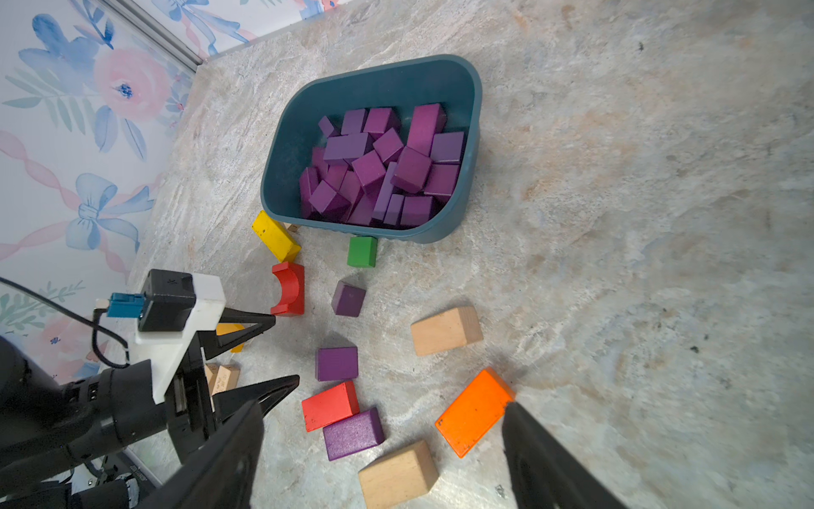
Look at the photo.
If the gripper moves 60 cm in the direction it points, is it still short of the dark teal plastic storage bin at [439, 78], or not?
Answer:
No
If the gripper moves 4 cm in the direction it points, is it still short of the orange block at [476, 409], or not?
Answer:
Yes
If the gripper moves 6 cm in the direction it points, is it still short of the small purple cube at [352, 435], or not?
Answer:
Yes
